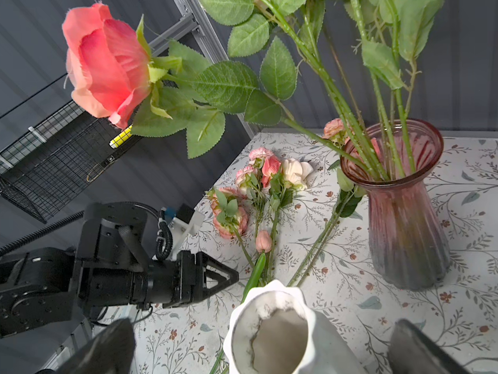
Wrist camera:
1. Plotting raw top-origin pixel (x, y) centers on a standard y-up chart, which point sits nearer the chart's bottom, the vase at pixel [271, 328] or the tall peach-pink rose at pixel [107, 57]?
the tall peach-pink rose
2. To help a person at the camera spot the tall peach-pink rose at pixel [107, 57], should I tell them it's right or left of the vase?
left
3. For someone facing the camera, would it be right to tell them the tall peach-pink rose at pixel [107, 57] is on their left compared to the vase?
no
